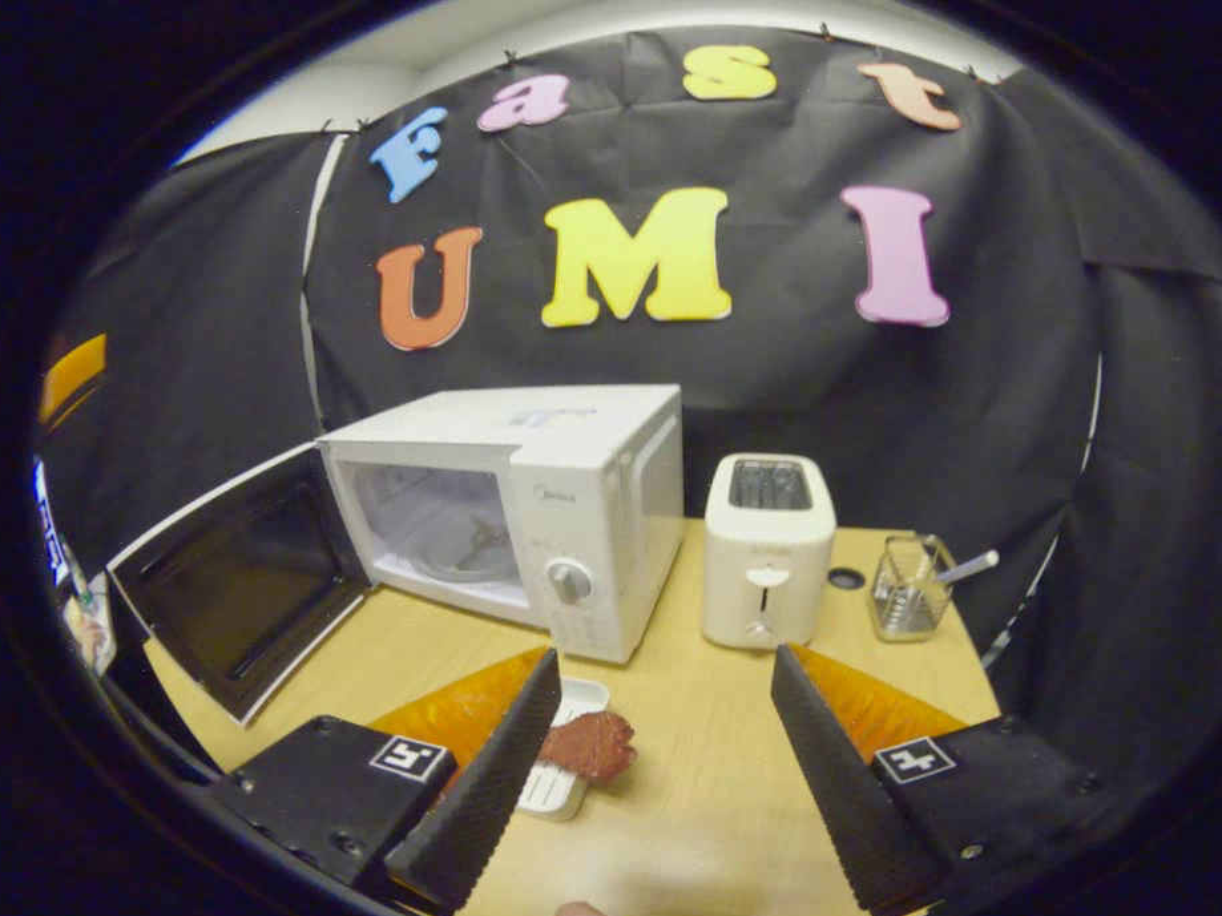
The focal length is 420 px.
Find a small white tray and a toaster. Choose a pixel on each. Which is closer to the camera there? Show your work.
Small white tray: pixel (559, 783), depth ≈ 23.4 cm
Toaster: pixel (766, 552), depth ≈ 36.2 cm
Depths: 23.4 < 36.2
Answer: small white tray
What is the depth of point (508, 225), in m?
0.646
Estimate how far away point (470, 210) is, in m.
0.630
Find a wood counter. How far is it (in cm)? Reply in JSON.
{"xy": [705, 795], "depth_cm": 24.7}
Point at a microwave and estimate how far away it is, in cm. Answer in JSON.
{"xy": [545, 511], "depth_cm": 32.6}
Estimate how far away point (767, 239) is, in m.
0.577
